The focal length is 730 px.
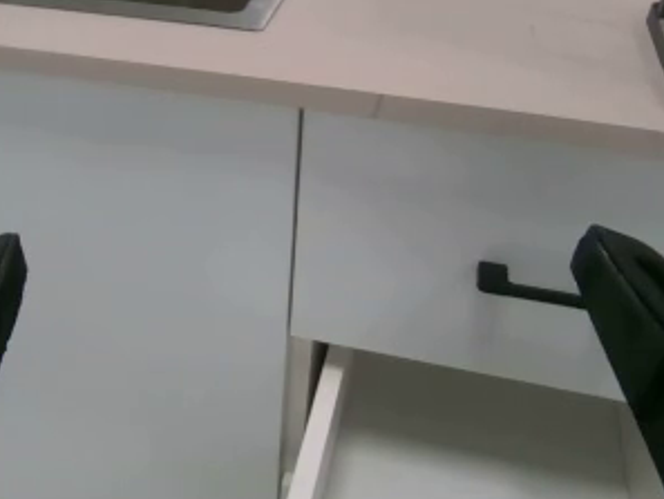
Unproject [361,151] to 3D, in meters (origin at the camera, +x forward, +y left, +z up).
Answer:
(0.500, -0.017, 0.065)

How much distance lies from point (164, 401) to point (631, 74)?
48.3cm

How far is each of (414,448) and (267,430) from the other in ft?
0.525

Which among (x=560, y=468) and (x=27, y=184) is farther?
(x=560, y=468)

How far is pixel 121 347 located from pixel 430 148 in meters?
0.347

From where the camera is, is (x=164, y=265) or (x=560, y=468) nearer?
(x=164, y=265)

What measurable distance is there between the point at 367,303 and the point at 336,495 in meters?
0.229

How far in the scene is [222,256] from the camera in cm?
57.6

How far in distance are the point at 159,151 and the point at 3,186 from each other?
150 mm

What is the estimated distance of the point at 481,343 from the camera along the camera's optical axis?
58.7 centimetres

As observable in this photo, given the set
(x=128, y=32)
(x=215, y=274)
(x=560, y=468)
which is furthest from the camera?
(x=560, y=468)

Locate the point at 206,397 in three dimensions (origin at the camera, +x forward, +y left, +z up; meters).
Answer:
(0.681, 0.121, -0.141)

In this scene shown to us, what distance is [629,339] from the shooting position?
11.8 centimetres

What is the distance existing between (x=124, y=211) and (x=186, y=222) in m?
0.052

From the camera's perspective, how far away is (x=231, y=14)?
0.540 m

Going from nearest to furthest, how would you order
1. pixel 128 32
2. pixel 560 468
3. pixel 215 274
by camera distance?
pixel 128 32, pixel 215 274, pixel 560 468

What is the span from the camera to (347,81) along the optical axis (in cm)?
46.9

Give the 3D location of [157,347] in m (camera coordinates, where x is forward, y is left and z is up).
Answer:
(0.652, 0.162, -0.090)

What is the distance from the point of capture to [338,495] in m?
0.698

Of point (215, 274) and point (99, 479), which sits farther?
point (99, 479)

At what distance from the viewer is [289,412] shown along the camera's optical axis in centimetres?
67.9

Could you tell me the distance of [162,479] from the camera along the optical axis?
30.72 inches

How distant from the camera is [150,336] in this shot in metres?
0.646
